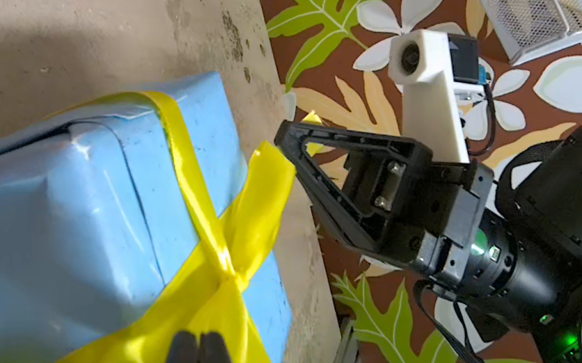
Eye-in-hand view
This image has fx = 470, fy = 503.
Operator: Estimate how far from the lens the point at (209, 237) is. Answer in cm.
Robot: I'd say 17.0 cm.
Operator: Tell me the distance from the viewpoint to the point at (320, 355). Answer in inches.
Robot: Somewhere near 22.7 in.
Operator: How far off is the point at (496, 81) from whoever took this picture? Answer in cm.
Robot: Its depth is about 65.9 cm.
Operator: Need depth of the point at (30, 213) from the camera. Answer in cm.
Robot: Approximately 12.1 cm.
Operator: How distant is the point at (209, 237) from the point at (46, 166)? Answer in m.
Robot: About 0.068 m, straight-line.
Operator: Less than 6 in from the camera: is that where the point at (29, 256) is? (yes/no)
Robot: Yes.
